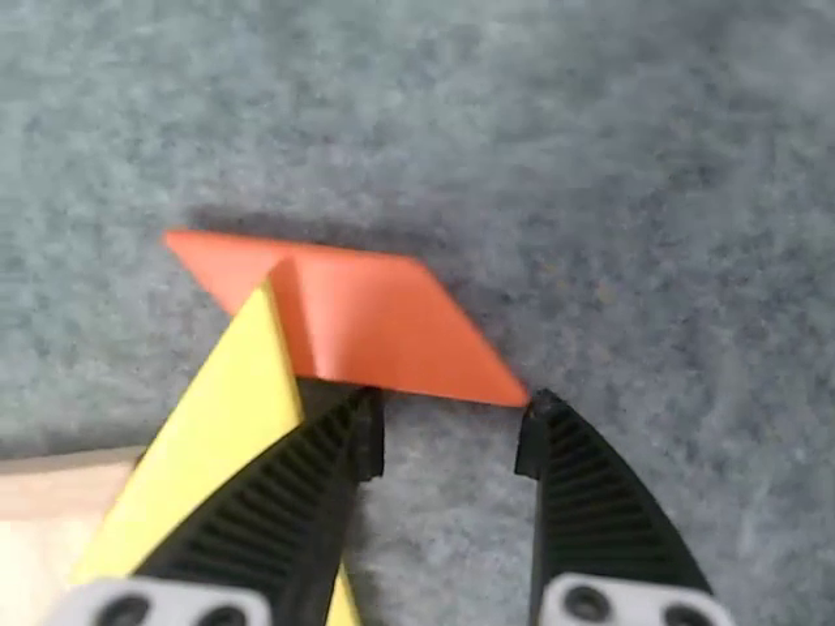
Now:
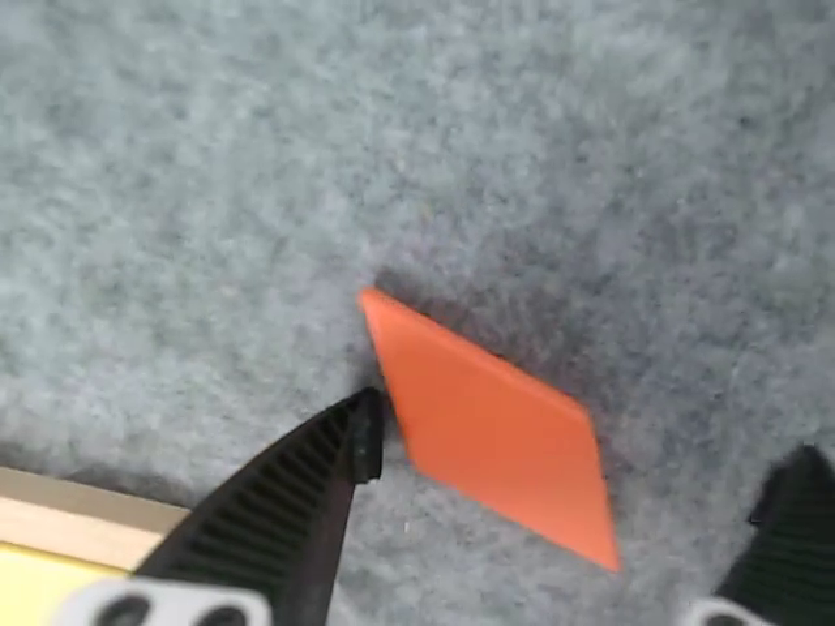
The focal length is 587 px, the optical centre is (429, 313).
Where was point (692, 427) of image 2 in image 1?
[541, 231]
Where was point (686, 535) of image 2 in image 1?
[601, 345]
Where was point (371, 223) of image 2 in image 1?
[159, 174]
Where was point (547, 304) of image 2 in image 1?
[342, 174]
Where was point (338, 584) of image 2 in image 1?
hidden
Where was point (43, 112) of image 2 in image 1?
out of view
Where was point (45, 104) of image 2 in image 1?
out of view
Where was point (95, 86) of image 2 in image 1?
out of view
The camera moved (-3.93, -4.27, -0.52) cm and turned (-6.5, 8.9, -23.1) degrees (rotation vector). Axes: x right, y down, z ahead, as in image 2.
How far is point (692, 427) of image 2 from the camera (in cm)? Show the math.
In image 1: (541, 231)
Lens distortion: small
Corrected for the turn = (541, 231) rotated by (6.5, -8.9, 23.1) degrees = (488, 199)
Parallax in y = 199 - 427 = -228 px
Pixels from centre = 199 - 313 = -114 px
Depth = (focal length × move down - pixels from centre × move ahead) / parallax = (587 × (-4.27) - (-114) × (-0.52)) / (-228) = (-2506.49 - 59.28) / (-228) = -2565.77 / (-228) = 11.3 cm
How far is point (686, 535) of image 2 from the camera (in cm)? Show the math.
In image 1: (601, 345)
Lens distortion: small
Corrected for the turn = (601, 345) rotated by (6.5, -8.9, 23.1) degrees = (495, 325)
Parallax in y = 325 - 535 = -210 px
Pixels from centre = 325 - 313 = 12 px
Depth = (focal length × move down - pixels from centre × move ahead) / parallax = (587 × (-4.27) - 12 × (-0.52)) / (-210) = (-2506.49 - (-6.24)) / (-210) = -2500.25 / (-210) = 11.9 cm
